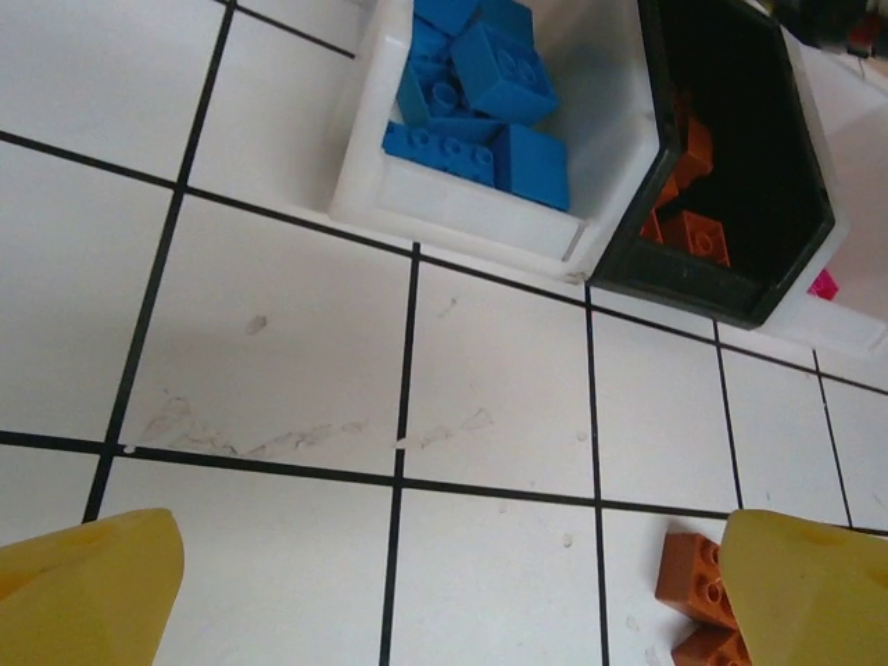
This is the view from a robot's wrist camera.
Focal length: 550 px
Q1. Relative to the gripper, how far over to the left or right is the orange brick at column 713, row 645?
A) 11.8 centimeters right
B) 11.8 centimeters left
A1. A

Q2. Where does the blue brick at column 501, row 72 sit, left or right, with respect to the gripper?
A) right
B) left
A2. A

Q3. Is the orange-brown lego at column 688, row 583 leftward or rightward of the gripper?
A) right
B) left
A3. A

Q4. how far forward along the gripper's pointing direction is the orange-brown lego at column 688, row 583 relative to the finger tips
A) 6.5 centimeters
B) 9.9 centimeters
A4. B

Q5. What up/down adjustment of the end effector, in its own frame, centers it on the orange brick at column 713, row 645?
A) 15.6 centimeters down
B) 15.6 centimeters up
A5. A

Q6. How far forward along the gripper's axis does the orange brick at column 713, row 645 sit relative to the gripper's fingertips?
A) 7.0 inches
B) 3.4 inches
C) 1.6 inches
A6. B

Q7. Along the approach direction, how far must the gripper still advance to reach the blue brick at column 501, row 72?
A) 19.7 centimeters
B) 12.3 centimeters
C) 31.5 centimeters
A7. A

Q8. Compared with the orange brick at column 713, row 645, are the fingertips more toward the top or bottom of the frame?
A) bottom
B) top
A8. B

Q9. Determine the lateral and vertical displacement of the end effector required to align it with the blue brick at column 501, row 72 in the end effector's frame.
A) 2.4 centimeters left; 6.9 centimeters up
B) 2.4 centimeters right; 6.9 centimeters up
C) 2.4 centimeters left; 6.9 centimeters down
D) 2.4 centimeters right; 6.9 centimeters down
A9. B

